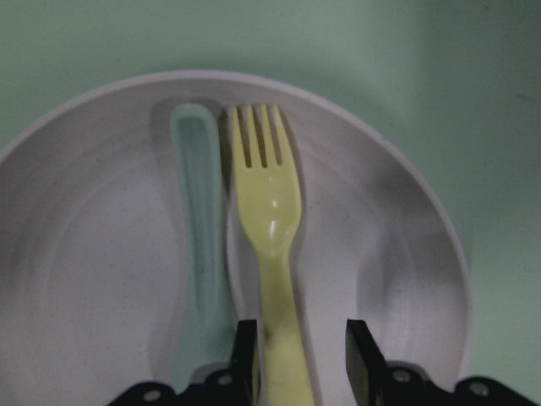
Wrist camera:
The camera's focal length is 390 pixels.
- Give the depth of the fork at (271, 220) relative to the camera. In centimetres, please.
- 15 cm.
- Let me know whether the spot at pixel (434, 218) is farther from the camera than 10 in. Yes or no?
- No.
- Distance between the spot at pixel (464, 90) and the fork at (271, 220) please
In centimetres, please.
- 9 cm.
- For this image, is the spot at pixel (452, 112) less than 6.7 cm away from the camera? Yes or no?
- No.
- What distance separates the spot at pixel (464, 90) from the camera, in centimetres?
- 16 cm.
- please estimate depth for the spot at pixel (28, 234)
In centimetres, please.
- 15 cm.
